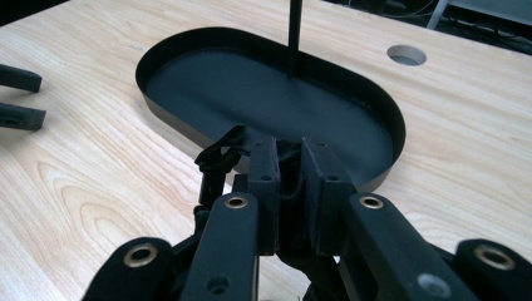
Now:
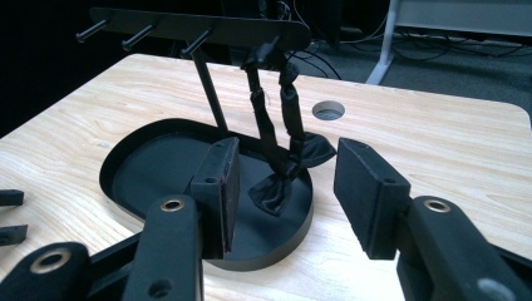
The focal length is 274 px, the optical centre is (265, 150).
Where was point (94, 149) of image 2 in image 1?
[125, 50]
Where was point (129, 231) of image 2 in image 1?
[166, 141]
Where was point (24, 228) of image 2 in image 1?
[41, 114]
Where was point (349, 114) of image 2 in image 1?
[432, 63]
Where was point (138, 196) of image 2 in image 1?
[178, 105]
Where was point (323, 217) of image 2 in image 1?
[404, 164]
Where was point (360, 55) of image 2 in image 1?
hidden
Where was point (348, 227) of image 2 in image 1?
[435, 180]
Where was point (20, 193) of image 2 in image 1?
[37, 77]
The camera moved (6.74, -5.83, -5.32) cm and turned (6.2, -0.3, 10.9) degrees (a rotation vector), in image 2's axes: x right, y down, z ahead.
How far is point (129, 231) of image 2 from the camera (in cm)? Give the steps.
In image 1: (166, 141)
Lens distortion: small
Corrected for the turn = (166, 141) rotated by (-6.2, 0.3, -10.9) degrees = (170, 189)
Shift in y = 189 - 231 = -42 px
Pixels from centre = 189 - 150 = 39 px
Depth = (focal length * move down - pixels from centre * move ahead) / shift = (274 * (-5.83) - 39 * (-5.32)) / (-42) = (-1597.42 - (-207.48)) / (-42) = -1389.94 / (-42) = 33.1 cm
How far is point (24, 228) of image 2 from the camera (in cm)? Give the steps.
In image 1: (41, 114)
Lens distortion: small
Corrected for the turn = (41, 114) rotated by (-6.2, 0.3, -10.9) degrees = (43, 186)
Shift in y = 186 - 228 = -42 px
Pixels from centre = 186 - 150 = 36 px
Depth = (focal length * move down - pixels from centre * move ahead) / shift = (274 * (-5.83) - 36 * (-5.32)) / (-42) = (-1597.42 - (-191.52)) / (-42) = -1405.9 / (-42) = 33.5 cm
